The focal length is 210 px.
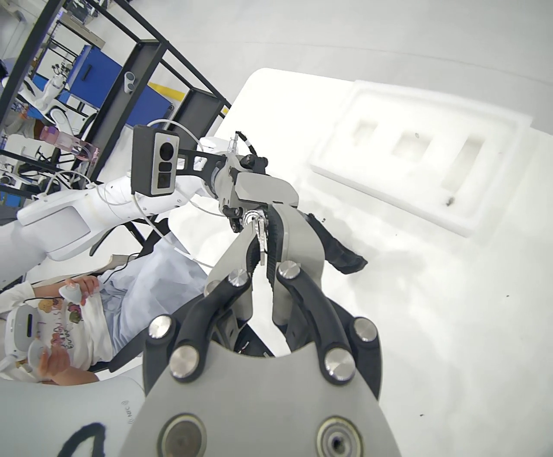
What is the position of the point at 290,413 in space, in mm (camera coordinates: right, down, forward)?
(5, 46, 47)

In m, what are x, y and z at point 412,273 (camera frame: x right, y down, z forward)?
(0.246, 0.088, 0.337)

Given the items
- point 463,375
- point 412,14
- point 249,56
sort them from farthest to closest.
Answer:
point 249,56 → point 412,14 → point 463,375

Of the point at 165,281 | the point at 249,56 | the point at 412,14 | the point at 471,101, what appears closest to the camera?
the point at 471,101

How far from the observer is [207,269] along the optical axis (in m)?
0.57

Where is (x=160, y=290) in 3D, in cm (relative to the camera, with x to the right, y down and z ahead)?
(-33.7, 21.4, 63.5)

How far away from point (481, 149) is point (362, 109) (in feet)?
0.71

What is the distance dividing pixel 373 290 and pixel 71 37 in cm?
613.9

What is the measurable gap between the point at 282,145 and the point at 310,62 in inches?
45.93

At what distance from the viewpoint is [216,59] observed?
1884mm

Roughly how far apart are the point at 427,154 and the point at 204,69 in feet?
7.54

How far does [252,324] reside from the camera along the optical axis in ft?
1.54

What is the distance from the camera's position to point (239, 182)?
7.38 inches

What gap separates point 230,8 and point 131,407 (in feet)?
9.99

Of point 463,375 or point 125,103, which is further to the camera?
point 125,103

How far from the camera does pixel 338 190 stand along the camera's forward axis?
0.44 m

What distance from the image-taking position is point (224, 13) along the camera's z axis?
203.9 cm

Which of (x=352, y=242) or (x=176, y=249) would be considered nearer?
(x=352, y=242)

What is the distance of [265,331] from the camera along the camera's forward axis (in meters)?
0.45

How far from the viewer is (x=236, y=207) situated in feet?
0.78

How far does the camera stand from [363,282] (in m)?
0.37

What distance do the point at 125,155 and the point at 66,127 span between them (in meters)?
0.81

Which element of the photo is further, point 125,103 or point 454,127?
point 125,103
